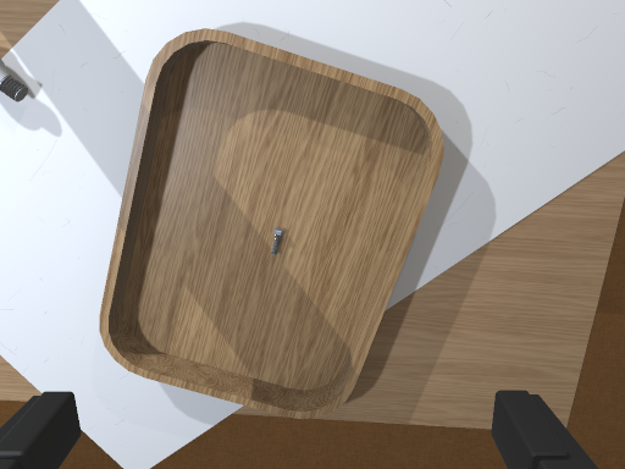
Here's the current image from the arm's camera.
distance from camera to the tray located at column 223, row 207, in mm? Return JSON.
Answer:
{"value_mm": 407}
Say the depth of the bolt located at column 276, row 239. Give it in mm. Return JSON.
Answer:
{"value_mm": 409}
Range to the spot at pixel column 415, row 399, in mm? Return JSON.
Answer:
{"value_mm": 464}
